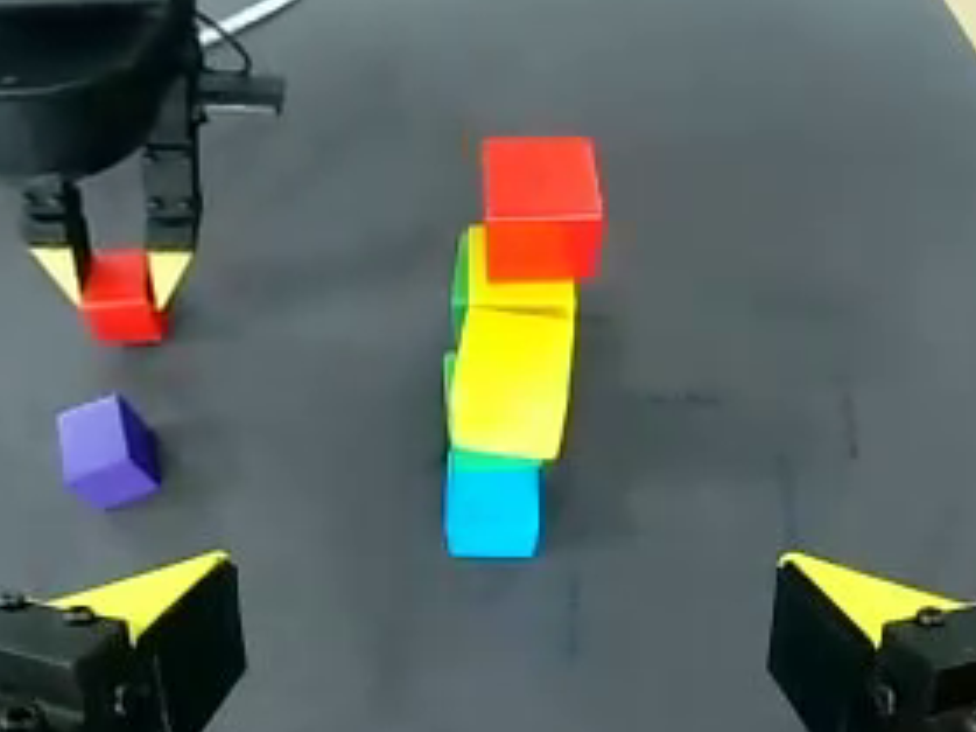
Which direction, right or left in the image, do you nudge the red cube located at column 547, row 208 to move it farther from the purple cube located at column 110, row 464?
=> Right.
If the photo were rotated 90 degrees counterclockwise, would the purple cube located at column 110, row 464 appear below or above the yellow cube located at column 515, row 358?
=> Below.
